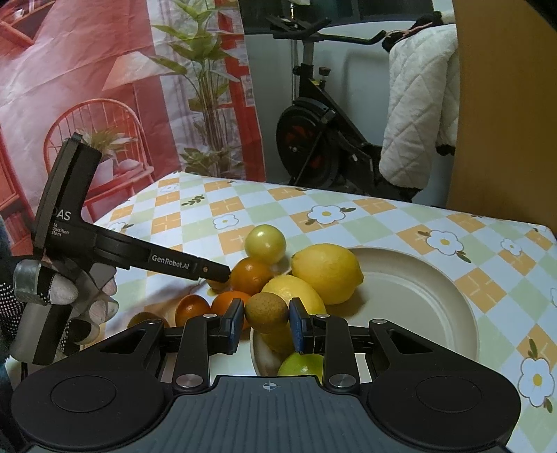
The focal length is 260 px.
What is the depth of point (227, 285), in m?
0.277
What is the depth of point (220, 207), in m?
0.437
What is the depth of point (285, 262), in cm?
30.3
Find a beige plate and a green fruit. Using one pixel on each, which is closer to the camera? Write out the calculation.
Beige plate: pixel (403, 290), depth ~ 22.9 cm
Green fruit: pixel (265, 243), depth ~ 27.9 cm
Compare the depths: 22.9 < 27.9
Closer to the camera: beige plate
